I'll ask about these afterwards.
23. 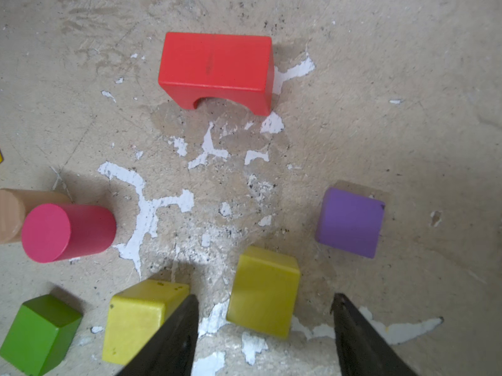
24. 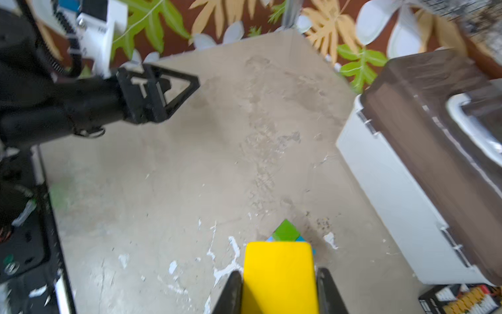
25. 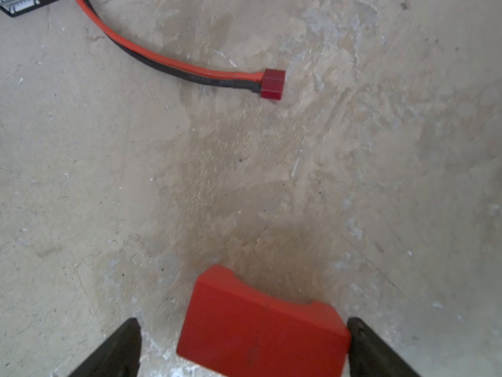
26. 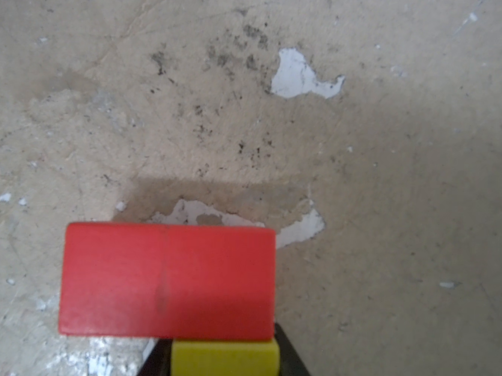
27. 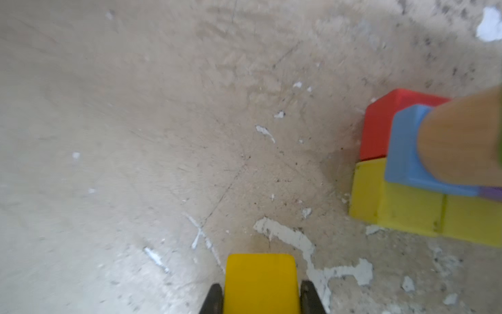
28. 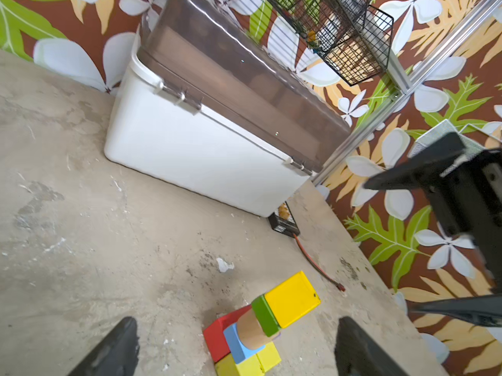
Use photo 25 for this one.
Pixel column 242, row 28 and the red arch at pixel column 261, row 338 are 14.1 cm apart.
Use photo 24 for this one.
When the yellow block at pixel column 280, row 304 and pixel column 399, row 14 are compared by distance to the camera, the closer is the yellow block at pixel column 280, row 304.
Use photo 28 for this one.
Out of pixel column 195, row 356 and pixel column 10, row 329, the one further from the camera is pixel column 195, row 356.
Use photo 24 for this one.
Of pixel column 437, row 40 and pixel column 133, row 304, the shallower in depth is pixel column 133, row 304.
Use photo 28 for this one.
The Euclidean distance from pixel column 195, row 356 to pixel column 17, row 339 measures 14.3 cm.
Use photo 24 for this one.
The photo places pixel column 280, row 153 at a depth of 49.0 cm.
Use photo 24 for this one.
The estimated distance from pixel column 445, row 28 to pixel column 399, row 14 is 10.7 cm.
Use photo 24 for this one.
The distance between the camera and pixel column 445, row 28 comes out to 40.9 cm.
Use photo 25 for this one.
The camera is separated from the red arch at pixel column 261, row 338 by 8.9 cm.
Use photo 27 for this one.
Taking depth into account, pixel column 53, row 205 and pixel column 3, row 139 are 4.3 cm apart.
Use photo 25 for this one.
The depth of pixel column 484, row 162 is 11.7 cm.
